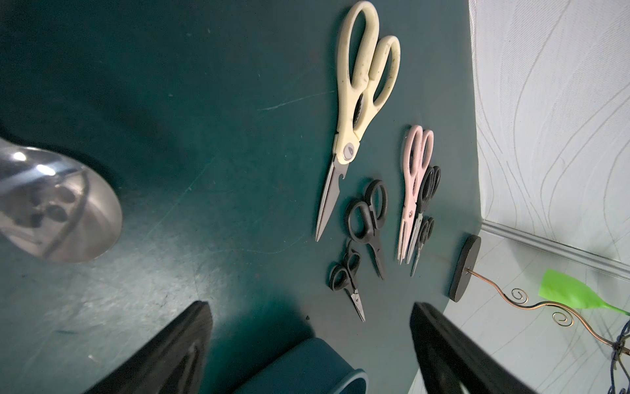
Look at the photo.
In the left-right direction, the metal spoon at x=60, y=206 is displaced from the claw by 4 in to the left.
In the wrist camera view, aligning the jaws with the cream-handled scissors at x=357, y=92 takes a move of 2 in to the right and 3 in up.
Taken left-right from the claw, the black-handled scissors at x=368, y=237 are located 3 in to the right.
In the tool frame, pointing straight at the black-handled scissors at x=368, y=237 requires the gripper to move down.
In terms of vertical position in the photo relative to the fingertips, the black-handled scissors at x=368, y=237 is further up.
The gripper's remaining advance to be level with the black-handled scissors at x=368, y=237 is 6 in.
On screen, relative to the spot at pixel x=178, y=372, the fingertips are higher.
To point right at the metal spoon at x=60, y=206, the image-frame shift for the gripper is up.
